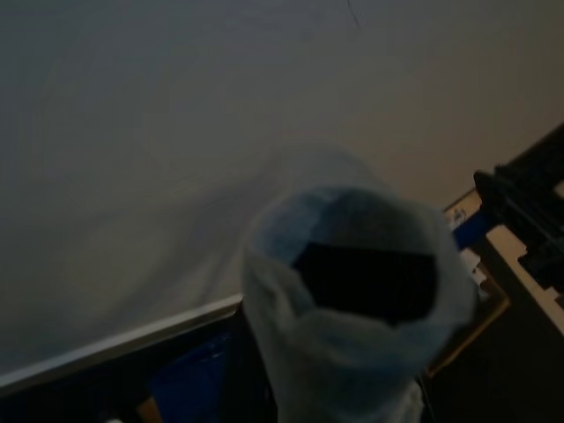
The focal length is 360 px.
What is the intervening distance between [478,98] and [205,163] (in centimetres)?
44.0

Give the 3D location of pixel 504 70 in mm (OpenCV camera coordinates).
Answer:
(310, -197, 506)

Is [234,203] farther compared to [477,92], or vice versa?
[477,92]

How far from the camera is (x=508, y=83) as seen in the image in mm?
549

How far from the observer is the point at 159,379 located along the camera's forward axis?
60.8 centimetres

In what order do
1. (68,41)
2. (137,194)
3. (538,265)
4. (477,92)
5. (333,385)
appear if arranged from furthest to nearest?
(477,92)
(137,194)
(538,265)
(68,41)
(333,385)

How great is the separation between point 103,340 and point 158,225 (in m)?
0.29

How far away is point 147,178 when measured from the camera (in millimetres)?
307

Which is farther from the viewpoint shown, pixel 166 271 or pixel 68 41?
pixel 166 271

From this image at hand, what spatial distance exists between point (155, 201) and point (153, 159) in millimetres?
59

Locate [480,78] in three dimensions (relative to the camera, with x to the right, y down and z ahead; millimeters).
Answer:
(270, -180, 494)

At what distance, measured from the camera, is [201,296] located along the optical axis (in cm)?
60.2

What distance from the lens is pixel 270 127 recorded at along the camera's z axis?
1.115ft

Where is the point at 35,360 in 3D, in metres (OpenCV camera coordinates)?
(-0.331, 0.201, 0.479)

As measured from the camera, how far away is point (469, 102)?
535 millimetres

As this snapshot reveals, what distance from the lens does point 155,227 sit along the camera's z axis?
37.4cm

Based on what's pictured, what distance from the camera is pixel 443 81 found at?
446 millimetres

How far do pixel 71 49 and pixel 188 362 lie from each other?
57.8cm

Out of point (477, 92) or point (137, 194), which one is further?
point (477, 92)

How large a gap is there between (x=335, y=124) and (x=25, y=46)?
28.4cm

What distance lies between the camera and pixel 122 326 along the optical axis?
538mm

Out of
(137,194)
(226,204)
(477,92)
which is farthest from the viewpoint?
(477,92)

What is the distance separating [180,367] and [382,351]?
0.65 metres
